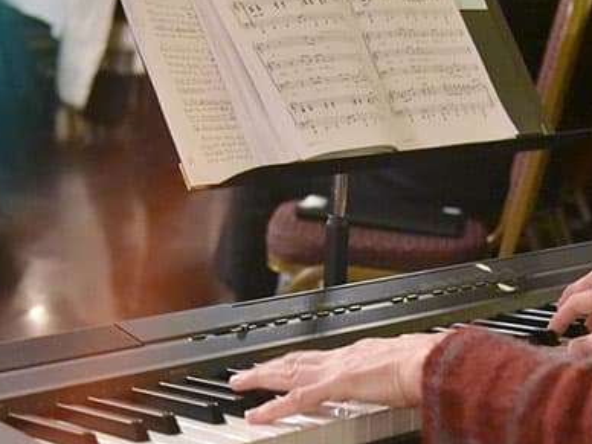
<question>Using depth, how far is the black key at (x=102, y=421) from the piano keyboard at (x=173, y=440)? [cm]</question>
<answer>7 cm.</answer>
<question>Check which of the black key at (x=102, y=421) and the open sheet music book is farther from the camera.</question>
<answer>The open sheet music book.</answer>
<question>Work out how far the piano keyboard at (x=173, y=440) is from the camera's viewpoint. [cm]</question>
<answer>167 cm.</answer>
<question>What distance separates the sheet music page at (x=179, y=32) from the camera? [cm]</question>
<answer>196 cm.</answer>
